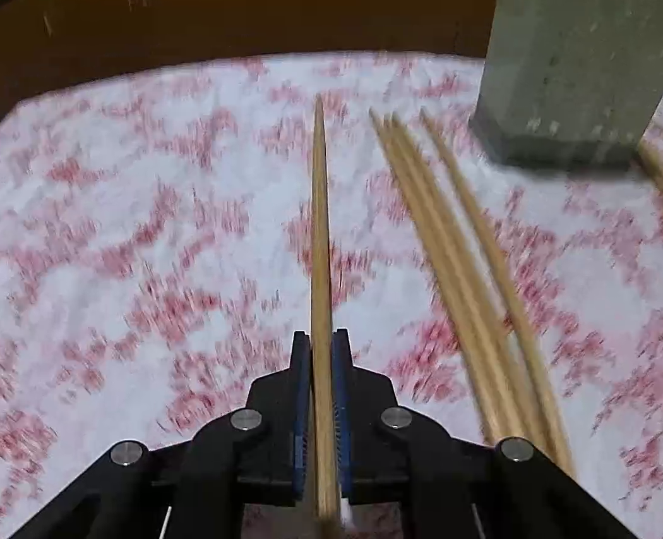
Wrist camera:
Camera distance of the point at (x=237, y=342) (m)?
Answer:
Looks like 0.149 m.
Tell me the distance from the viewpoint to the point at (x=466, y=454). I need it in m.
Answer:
Roughly 0.069 m from the viewpoint.
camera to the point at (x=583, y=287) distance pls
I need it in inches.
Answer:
The depth is 6.5 in.
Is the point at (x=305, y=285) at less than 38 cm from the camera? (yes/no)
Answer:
yes
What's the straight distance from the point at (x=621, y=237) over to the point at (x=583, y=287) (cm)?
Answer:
Looks like 5.9 cm.
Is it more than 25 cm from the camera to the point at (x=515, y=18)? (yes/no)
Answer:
no
